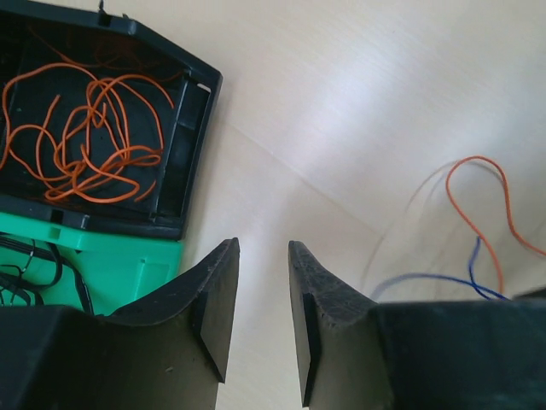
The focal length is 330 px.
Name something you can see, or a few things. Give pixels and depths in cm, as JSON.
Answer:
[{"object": "green bin", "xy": [128, 265], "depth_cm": 25.4}, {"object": "black bin", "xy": [183, 145], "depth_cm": 22.1}]

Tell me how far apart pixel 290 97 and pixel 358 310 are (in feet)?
0.697

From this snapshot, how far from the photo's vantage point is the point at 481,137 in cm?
24.8

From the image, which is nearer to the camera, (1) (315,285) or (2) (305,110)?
(1) (315,285)

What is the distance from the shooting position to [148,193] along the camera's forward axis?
250 millimetres

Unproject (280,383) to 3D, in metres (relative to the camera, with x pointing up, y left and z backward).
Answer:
(-0.131, -0.004, -0.252)

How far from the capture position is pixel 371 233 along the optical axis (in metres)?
0.251

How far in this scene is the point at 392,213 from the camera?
0.250m

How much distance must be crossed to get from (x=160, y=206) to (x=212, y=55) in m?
0.128

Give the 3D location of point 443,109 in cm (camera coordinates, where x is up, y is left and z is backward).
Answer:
(7.5, -12.7, -25.0)

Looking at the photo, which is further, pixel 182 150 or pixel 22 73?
pixel 22 73

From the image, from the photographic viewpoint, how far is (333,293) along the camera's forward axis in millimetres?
86

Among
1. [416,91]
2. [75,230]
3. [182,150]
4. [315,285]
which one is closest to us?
[315,285]

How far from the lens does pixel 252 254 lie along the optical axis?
255 mm

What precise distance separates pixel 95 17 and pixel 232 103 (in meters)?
0.103

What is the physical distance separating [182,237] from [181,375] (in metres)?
0.170

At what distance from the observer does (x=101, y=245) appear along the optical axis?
0.615 feet

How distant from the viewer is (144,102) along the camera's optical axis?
25.7 cm
